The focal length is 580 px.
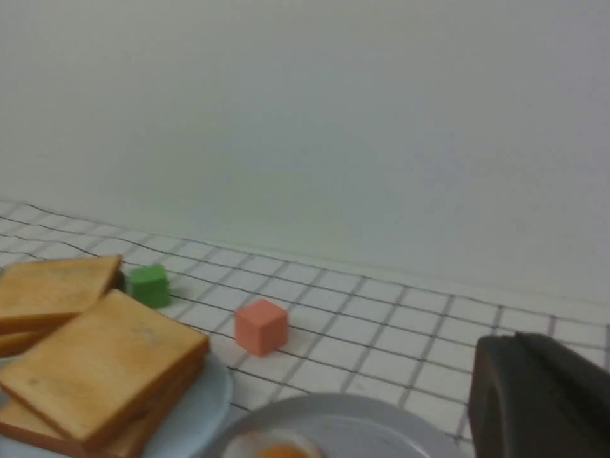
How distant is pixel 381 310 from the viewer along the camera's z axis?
577 millimetres

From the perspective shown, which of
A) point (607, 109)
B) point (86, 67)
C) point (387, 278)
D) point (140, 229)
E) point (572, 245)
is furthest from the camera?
point (140, 229)

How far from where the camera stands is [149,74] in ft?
2.214

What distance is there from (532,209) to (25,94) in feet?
2.092

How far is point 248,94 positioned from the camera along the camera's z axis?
638 millimetres

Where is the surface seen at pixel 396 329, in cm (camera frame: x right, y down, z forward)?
(8.6, 9.6, 54.9)

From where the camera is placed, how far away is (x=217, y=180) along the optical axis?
2.279ft

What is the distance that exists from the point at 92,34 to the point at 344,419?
0.529 metres

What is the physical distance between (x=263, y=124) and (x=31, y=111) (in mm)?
341

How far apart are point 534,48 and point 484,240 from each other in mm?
190

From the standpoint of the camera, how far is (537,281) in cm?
60.0

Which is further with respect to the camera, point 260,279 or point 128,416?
point 260,279

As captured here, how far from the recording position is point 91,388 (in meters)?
0.412

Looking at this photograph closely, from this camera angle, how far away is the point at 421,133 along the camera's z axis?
58.4cm

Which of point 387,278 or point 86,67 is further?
point 86,67

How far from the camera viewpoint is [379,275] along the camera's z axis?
2.107ft

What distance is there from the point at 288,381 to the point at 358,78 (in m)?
0.305

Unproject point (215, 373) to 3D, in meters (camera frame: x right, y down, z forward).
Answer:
(-0.075, 0.121, 0.478)

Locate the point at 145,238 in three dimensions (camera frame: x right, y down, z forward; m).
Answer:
(-0.206, 0.012, 0.739)

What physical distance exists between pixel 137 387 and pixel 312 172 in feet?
1.054

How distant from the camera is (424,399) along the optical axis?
46.3 cm

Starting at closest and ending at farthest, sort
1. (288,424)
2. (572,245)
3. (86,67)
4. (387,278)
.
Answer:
(288,424), (572,245), (387,278), (86,67)
